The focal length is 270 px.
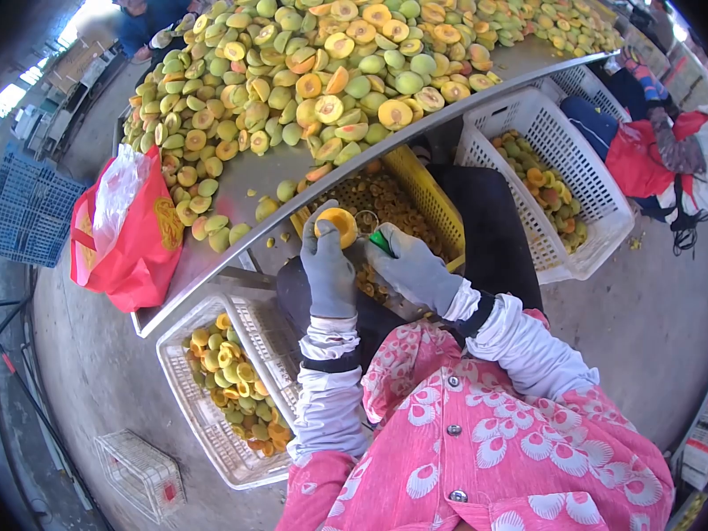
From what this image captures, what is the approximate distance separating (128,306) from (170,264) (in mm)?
163

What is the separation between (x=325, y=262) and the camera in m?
0.325

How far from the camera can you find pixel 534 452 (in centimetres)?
14.9

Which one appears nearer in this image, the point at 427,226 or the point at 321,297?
the point at 321,297

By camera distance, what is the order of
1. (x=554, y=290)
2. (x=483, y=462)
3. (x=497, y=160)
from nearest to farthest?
(x=483, y=462) < (x=497, y=160) < (x=554, y=290)

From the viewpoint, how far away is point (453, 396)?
0.875 ft

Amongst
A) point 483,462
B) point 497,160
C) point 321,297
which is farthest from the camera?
point 497,160

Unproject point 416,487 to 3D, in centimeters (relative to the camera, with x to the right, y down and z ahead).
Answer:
(5.0, 17.9, 16.2)

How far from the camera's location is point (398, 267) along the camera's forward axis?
0.331m

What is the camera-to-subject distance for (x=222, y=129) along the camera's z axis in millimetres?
568

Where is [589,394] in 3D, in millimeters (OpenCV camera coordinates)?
(252, 134, 182)

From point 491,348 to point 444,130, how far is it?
0.902 m

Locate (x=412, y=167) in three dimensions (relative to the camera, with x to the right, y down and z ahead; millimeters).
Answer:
(148, -251, 655)

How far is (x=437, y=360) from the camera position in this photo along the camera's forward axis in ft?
1.297

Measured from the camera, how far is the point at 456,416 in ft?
0.780

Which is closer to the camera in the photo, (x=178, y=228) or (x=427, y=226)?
(x=178, y=228)

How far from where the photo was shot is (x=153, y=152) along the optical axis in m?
0.454

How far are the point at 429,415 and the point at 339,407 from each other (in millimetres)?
115

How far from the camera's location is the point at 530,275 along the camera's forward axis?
1.511 feet

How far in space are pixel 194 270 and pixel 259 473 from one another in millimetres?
634

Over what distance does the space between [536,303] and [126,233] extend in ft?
2.598

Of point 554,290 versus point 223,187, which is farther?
point 554,290

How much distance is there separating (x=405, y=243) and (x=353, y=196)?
25.02 inches
